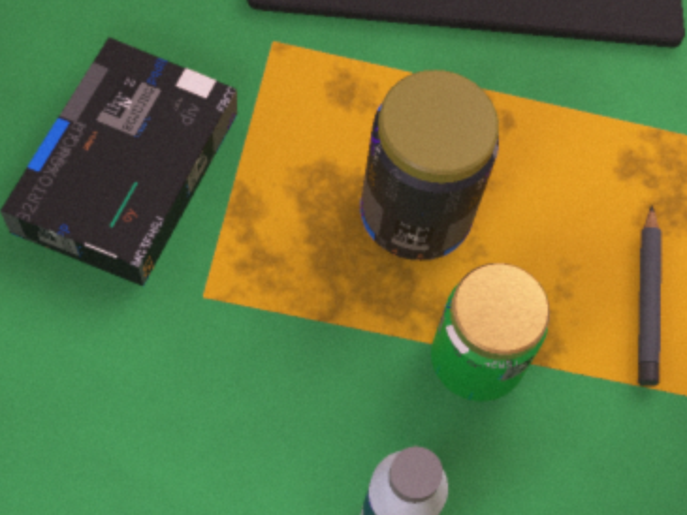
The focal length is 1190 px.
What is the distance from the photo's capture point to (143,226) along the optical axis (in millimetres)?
824

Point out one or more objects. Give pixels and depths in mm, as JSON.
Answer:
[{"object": "jar", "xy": [428, 164], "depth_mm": 746}, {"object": "bottle", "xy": [403, 499], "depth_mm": 678}, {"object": "marker", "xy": [650, 303], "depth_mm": 844}]

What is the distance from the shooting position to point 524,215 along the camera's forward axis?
2.904 ft

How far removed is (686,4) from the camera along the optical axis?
977mm

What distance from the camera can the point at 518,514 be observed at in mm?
792

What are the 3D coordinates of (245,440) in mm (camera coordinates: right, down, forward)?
(-64, 122, 804)

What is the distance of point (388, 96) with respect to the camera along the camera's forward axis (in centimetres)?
76.5

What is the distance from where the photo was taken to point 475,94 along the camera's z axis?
0.770m

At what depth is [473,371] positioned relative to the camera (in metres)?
0.767

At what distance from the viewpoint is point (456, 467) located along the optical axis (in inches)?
31.63

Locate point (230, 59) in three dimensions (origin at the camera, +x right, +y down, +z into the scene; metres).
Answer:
(-0.084, -0.150, 0.925)
